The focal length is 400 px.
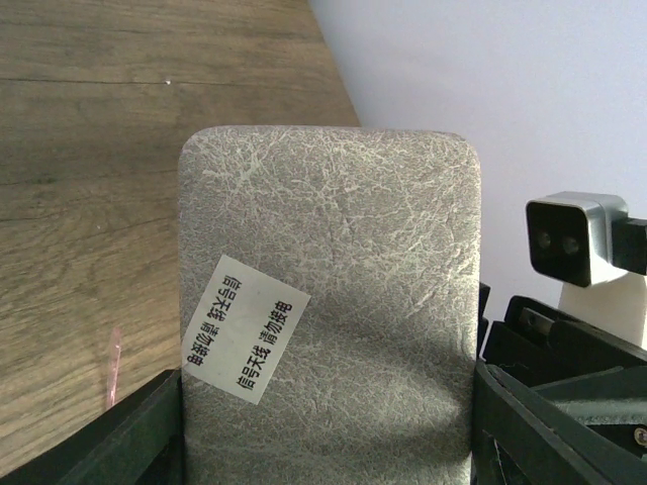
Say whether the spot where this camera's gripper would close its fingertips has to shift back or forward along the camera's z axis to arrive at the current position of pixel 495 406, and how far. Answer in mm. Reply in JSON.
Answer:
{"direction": "back", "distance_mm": 19}

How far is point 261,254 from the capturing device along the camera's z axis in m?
0.081

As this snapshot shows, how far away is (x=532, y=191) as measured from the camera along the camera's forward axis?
53.0 centimetres

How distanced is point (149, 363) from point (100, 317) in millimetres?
46

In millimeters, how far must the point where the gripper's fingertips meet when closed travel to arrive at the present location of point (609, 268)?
158

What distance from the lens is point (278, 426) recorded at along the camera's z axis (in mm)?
82

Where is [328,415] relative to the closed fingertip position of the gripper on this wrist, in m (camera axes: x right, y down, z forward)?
(-0.001, 0.001, -0.013)

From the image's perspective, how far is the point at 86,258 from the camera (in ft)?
0.888

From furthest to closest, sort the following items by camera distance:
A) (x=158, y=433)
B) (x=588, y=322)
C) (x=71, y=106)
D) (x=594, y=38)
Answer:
1. (x=594, y=38)
2. (x=71, y=106)
3. (x=588, y=322)
4. (x=158, y=433)

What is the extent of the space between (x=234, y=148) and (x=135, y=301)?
0.247 metres

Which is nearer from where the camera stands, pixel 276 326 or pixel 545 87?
pixel 276 326

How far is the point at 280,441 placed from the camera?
0.083 metres

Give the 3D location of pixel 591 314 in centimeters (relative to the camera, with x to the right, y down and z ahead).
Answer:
(13.6, 3.5, 20.2)

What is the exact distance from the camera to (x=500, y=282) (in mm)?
588

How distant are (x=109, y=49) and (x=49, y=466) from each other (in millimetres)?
366

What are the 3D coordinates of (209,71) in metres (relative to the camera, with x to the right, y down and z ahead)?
(-0.121, -0.180, 0.405)

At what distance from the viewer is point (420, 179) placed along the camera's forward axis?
0.082 m

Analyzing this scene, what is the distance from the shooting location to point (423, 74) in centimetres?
57.0

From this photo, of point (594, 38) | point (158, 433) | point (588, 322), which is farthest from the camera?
point (594, 38)

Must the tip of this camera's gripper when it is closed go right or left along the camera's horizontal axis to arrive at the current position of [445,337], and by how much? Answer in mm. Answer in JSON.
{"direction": "right", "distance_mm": 24}

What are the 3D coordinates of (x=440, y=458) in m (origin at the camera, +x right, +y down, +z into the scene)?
(0.020, 0.037, 0.068)

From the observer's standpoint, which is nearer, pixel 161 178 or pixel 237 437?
pixel 237 437

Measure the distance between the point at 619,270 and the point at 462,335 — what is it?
14.5cm

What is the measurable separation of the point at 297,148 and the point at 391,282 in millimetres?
34

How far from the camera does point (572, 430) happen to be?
0.063 m

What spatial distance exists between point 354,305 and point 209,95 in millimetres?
374

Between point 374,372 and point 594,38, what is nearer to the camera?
point 374,372
